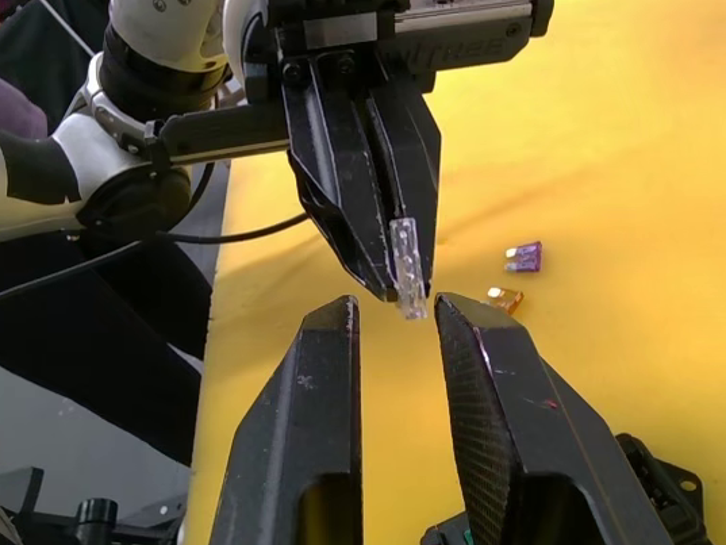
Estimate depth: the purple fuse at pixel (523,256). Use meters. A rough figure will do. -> 0.28 m
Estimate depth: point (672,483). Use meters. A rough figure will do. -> 0.18 m
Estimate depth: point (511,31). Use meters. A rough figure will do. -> 0.16 m
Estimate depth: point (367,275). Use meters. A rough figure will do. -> 0.11 m
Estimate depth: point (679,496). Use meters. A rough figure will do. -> 0.17 m
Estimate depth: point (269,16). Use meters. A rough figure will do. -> 0.13 m
